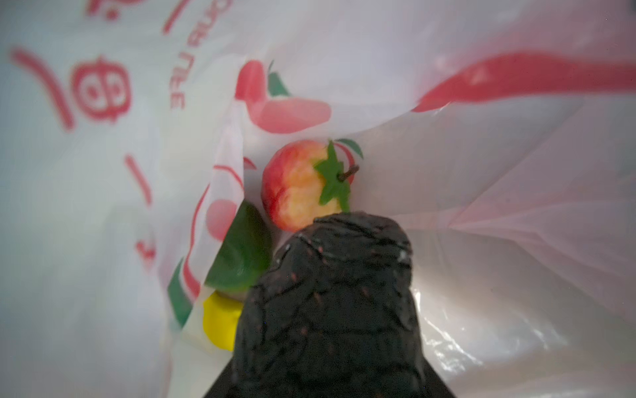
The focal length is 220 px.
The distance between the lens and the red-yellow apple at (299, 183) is 13.7 centimetres.
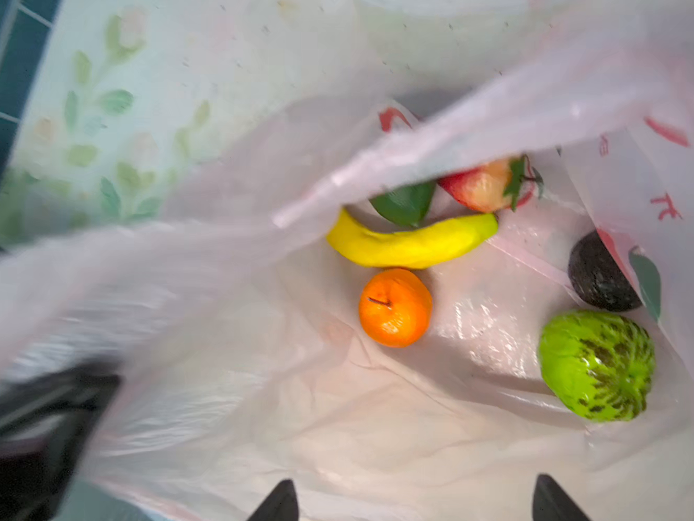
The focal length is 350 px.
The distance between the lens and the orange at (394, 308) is 27.3 centimetres.
